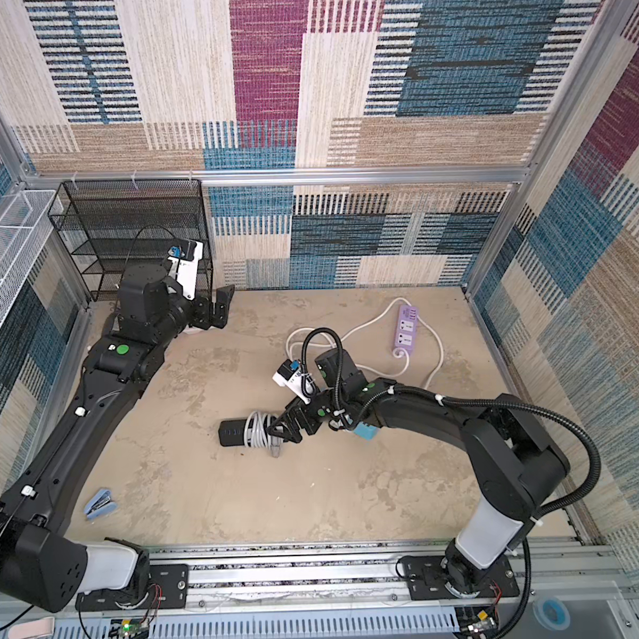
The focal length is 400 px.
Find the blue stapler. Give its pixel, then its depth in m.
(102, 504), 0.823 m
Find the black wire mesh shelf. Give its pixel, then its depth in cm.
(111, 229), 110.2 cm
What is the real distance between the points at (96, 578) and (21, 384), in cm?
56.9
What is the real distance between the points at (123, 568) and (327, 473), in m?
0.45
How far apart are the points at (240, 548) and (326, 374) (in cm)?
40.2
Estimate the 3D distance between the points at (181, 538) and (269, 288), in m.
0.73
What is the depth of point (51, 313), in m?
1.09
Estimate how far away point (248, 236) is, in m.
1.12
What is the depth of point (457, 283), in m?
1.26
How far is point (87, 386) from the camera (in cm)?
49.6
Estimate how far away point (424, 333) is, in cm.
113.0
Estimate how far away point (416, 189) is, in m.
1.02
